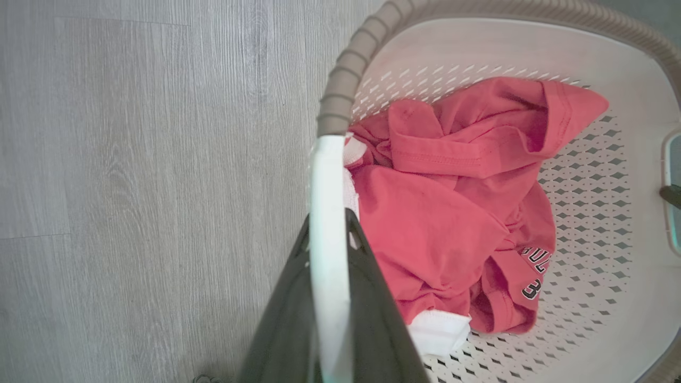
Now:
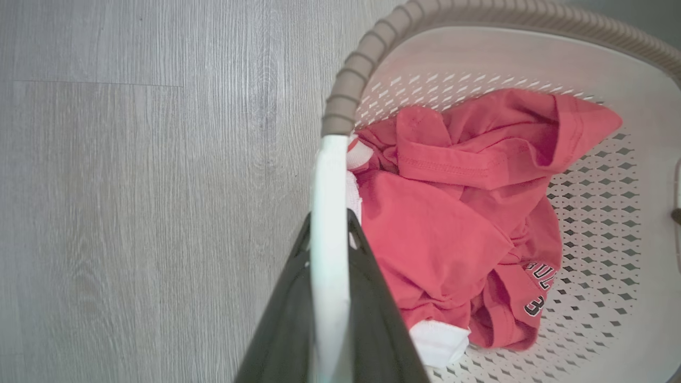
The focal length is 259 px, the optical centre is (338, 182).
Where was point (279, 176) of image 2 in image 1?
[270, 104]
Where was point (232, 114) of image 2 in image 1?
[230, 50]
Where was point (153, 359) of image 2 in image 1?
[173, 242]
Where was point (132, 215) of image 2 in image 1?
[153, 128]
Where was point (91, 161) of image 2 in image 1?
[119, 84]
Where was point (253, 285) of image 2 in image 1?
[250, 190]
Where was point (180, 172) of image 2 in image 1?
[190, 95]
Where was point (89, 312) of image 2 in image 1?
[122, 203]
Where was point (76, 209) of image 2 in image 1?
[109, 122]
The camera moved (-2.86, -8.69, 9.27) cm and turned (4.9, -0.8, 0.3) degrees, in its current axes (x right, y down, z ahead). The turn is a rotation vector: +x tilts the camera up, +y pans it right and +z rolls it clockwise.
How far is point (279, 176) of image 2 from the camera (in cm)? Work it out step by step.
Same point in image 1: (270, 104)
Lens distortion: small
With the camera's turn undone = (270, 104) rotated by (-4.9, 0.8, -0.3) degrees = (275, 128)
Parallax in y = 128 - 176 = -48 px
Pixels from centre = 128 - 182 = -54 px
Depth = (focal length · move down - pixels from centre · move ahead) / parallax = (259 · (-8.69) - (-54) · 9.27) / (-48) = (-2250.71 - (-500.58)) / (-48) = -1750.13 / (-48) = 36.5 cm
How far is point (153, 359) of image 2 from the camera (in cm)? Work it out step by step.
Same point in image 1: (173, 242)
Lens distortion: too large to triangulate
Depth by eye ≈ 30.4 cm
